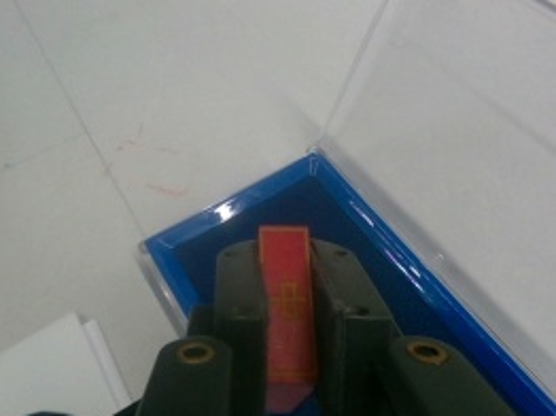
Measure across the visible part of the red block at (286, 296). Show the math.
Real size ≈ 4.0 cm
Opposite edges: (283, 227), (293, 407)
Size in the image = sqrt((293 - 283)^2 + (407 - 227)^2) = 180 px
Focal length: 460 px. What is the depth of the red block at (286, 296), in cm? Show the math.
Distance from the camera = focal length * real size / size in the image = 460 * 4.0 / 180 = 10.2 cm
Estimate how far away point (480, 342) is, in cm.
14.9
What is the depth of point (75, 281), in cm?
19.3
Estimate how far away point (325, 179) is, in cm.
18.7
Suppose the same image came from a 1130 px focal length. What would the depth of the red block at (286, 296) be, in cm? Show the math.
Distance from the camera = focal length * real size / size in the image = 1130 * 4.0 / 180 = 25.1 cm
